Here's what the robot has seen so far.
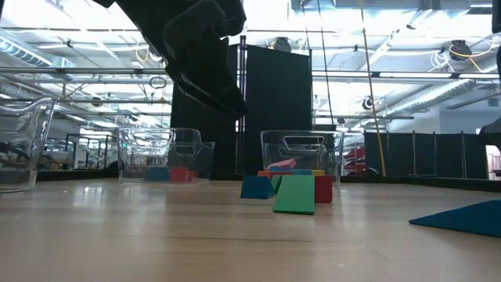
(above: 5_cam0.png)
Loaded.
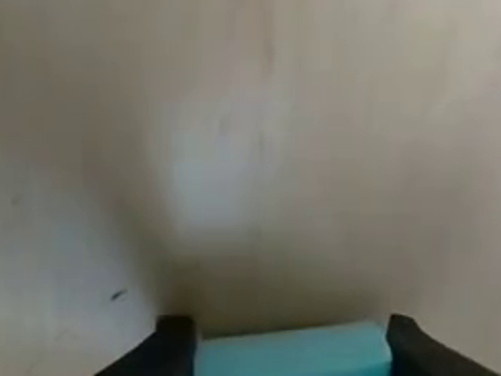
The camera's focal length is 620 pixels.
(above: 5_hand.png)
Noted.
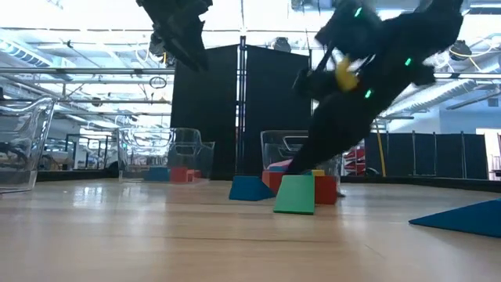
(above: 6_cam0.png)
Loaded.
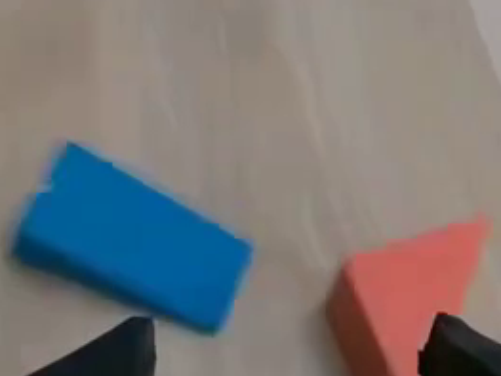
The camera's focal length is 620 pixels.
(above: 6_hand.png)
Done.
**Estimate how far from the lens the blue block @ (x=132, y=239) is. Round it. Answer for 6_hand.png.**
6 inches.

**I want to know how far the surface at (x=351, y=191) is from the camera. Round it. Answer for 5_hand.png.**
3 inches.

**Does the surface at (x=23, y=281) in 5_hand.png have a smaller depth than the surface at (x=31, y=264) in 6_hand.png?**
Yep.

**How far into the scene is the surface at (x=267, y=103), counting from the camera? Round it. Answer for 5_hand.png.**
3 inches.

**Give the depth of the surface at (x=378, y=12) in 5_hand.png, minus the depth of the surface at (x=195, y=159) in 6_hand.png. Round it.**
-5 inches.

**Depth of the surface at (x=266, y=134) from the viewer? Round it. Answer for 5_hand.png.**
3 inches.

